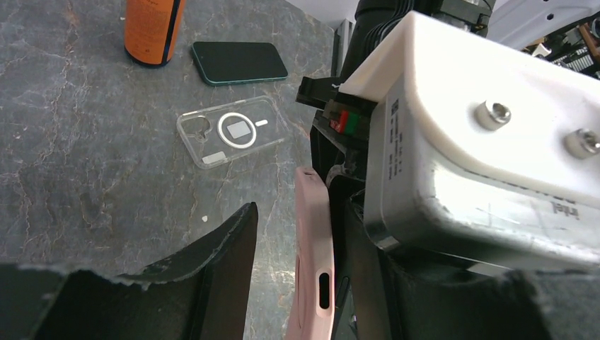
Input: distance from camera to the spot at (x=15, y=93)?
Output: I'd say 30.7 cm.
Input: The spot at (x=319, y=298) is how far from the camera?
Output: The depth is 15.5 cm.
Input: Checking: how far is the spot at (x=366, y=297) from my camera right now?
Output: About 9.6 cm.
